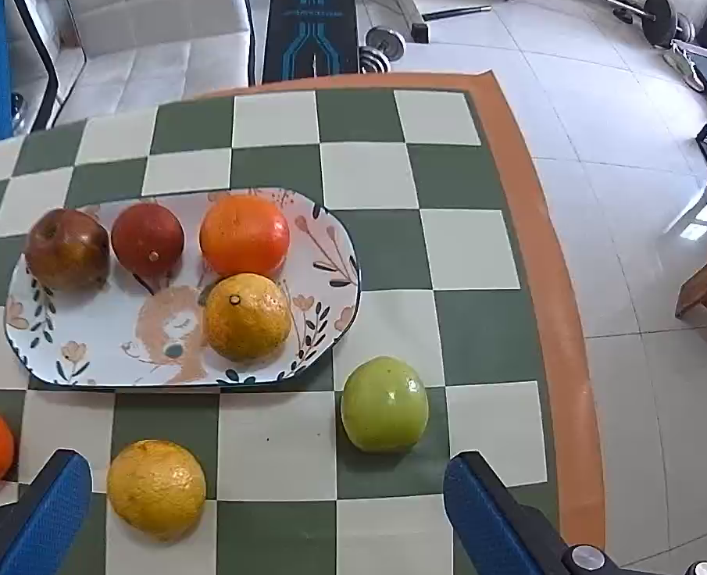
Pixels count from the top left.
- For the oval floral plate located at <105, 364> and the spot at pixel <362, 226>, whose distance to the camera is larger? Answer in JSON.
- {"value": "spot at pixel <362, 226>"}
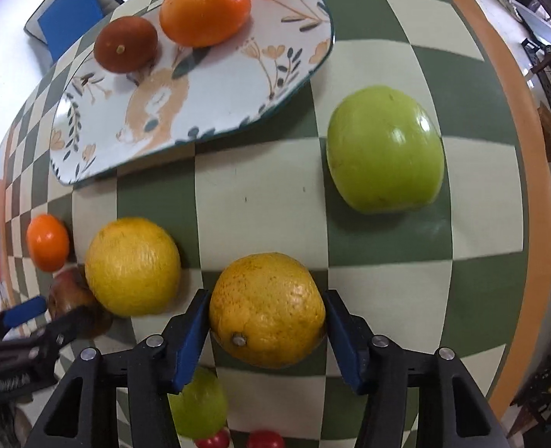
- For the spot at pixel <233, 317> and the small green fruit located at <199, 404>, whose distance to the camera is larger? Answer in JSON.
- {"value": "small green fruit located at <199, 404>"}
